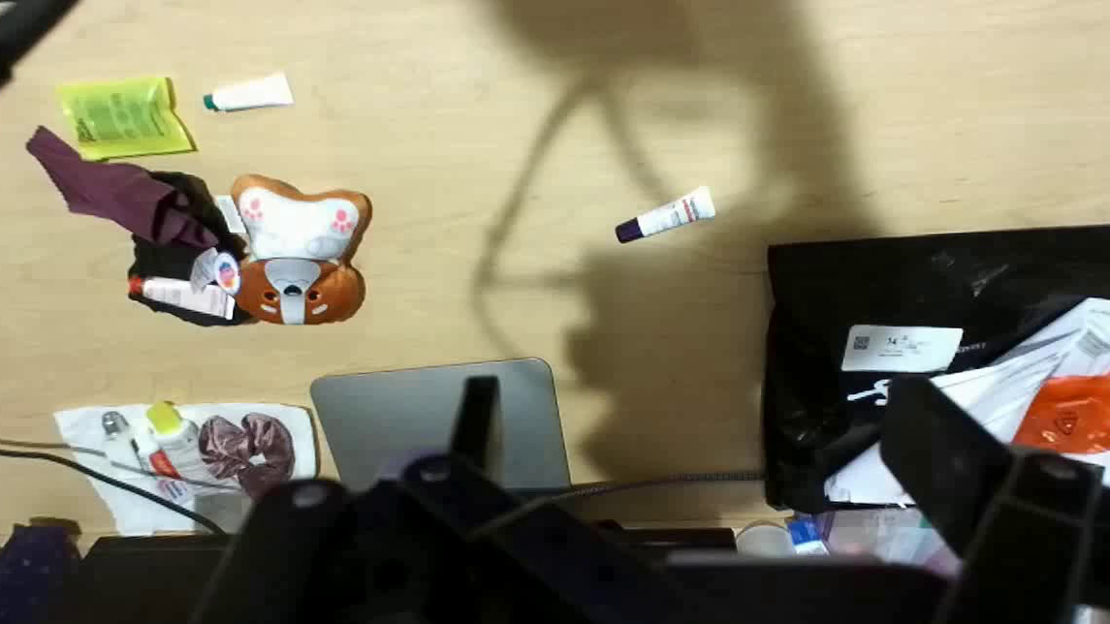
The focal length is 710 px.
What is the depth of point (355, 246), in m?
0.638
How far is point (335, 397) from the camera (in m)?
0.717
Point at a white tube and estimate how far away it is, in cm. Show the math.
Pixel: (252, 92)
Edges: (203, 98), (291, 89)
Apparent span = sqrt((291 - 203)^2 + (98 - 89)^2) = 88 px
Real span: about 7.0 cm
Depth = focal length * real span / apparent span = 710 * 7.0 / 88 = 56.5 cm
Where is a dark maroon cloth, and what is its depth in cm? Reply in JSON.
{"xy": [118, 193], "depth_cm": 57.4}
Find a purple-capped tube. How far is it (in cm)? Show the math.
Pixel: (666, 213)
Edges: (616, 233), (711, 201)
Apparent span = sqrt((711 - 616)^2 + (233 - 201)^2) = 100 px
Real span: about 8.5 cm
Depth = focal length * real span / apparent span = 710 * 8.5 / 100 = 60.4 cm
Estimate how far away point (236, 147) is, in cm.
60.3
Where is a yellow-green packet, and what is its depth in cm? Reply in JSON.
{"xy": [125, 118], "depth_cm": 57.7}
